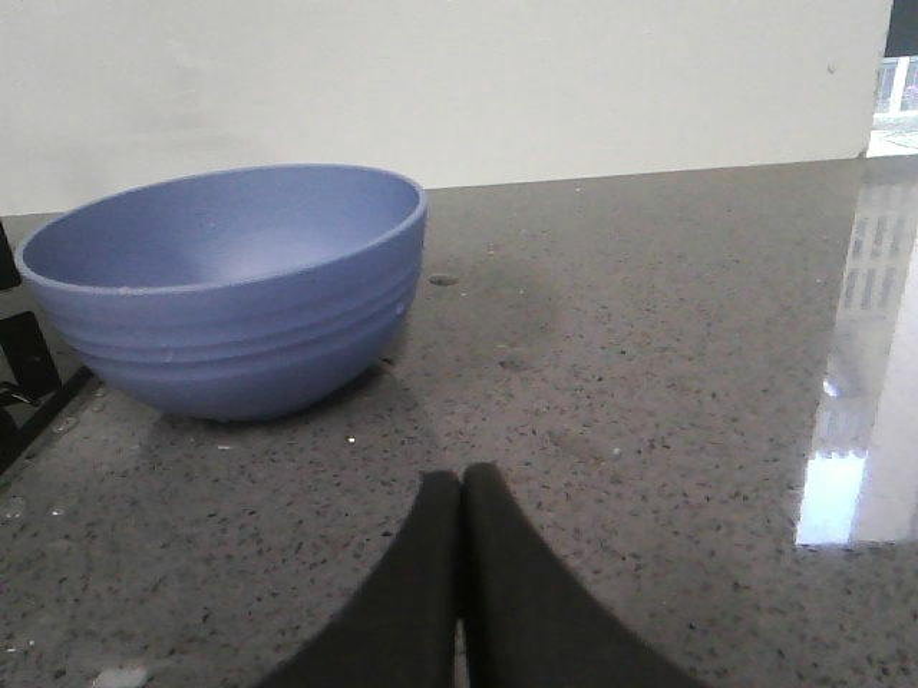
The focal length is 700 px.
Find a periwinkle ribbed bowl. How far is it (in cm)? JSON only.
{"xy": [231, 287], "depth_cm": 20.4}
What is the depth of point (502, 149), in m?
0.56
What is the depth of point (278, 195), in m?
0.33
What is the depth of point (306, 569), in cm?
20.2
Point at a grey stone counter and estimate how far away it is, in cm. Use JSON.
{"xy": [644, 359], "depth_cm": 29.5}
